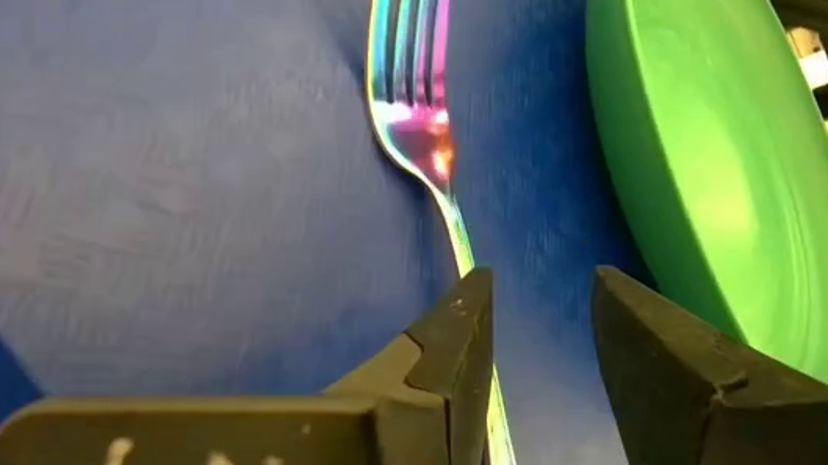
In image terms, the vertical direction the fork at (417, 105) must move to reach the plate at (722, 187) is down.
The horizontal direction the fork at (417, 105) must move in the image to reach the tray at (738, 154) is right.
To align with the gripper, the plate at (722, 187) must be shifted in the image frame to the left.
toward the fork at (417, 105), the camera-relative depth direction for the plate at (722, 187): closer
